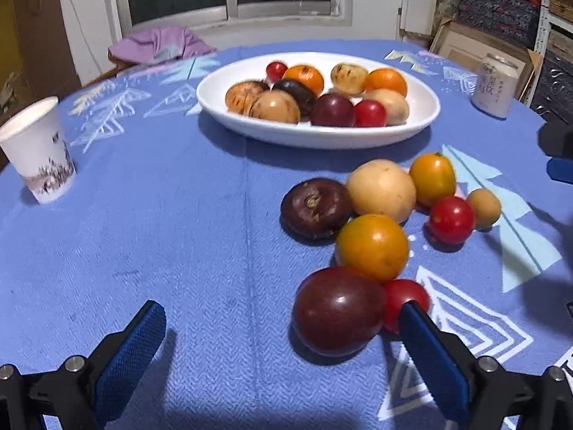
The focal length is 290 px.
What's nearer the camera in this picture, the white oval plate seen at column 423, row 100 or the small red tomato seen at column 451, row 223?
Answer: small red tomato
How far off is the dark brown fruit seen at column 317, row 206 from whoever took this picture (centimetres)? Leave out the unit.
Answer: 16.2
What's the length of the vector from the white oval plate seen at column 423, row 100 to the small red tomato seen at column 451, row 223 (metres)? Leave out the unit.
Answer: 0.189
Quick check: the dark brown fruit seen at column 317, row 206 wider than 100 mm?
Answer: no
